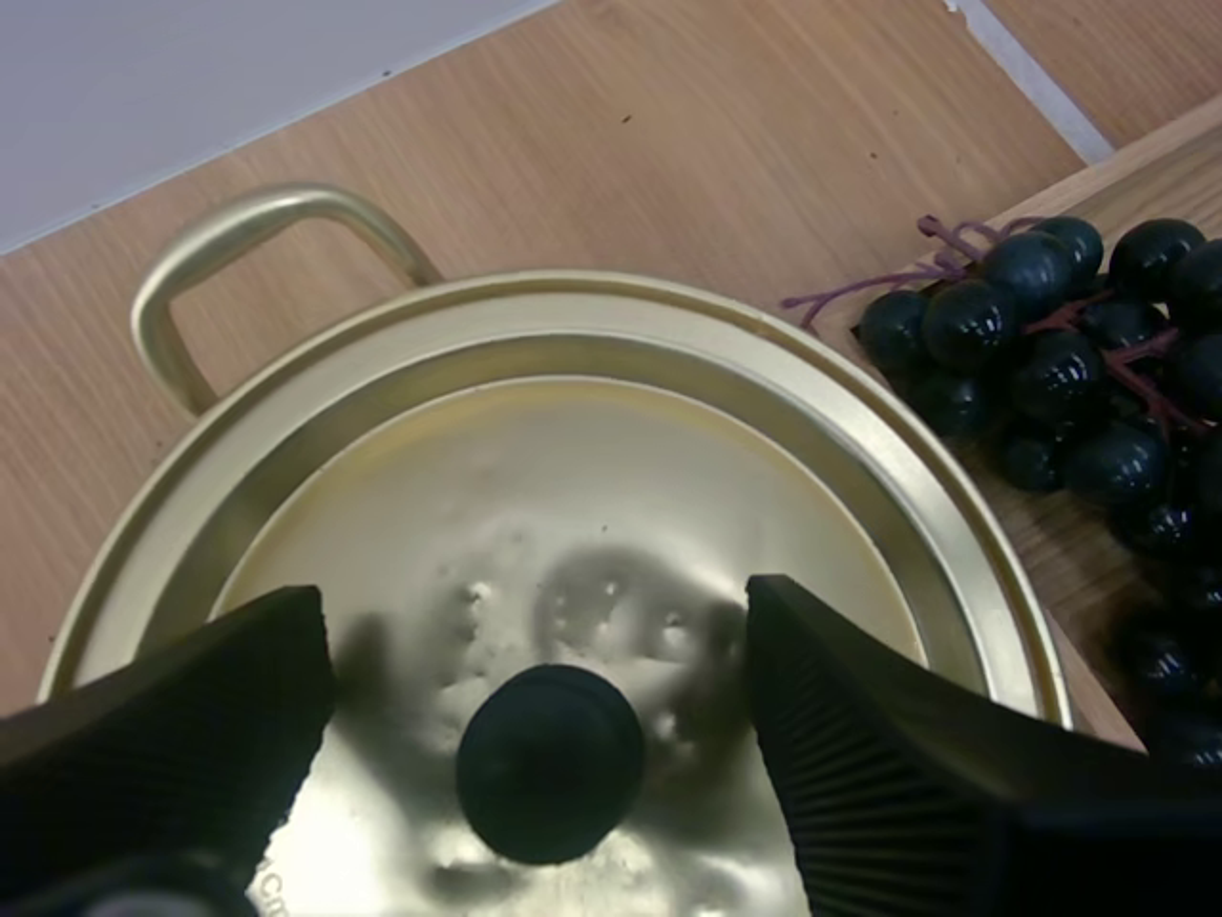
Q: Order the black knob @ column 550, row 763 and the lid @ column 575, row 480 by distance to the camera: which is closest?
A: The black knob, I think.
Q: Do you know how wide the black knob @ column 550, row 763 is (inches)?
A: My estimate is 1.0 inches.
